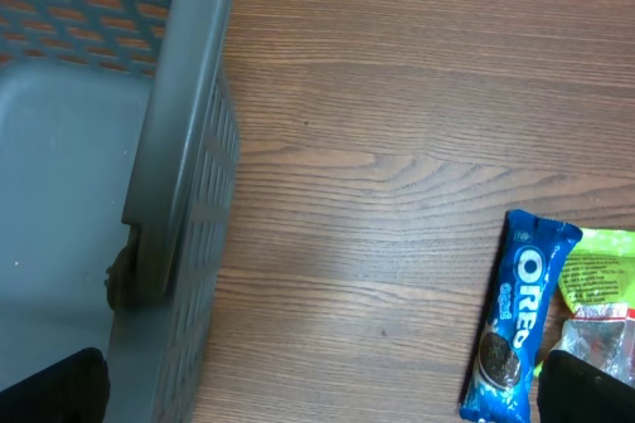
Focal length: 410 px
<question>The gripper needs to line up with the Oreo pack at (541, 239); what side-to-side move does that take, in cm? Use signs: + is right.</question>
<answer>19.9</answer>
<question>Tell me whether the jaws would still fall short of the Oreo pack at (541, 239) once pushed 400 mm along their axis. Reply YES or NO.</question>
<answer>NO</answer>
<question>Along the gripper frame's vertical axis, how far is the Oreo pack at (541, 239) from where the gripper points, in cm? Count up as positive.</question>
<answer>-9.8</answer>
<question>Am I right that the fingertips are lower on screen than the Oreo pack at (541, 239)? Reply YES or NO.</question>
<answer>YES</answer>
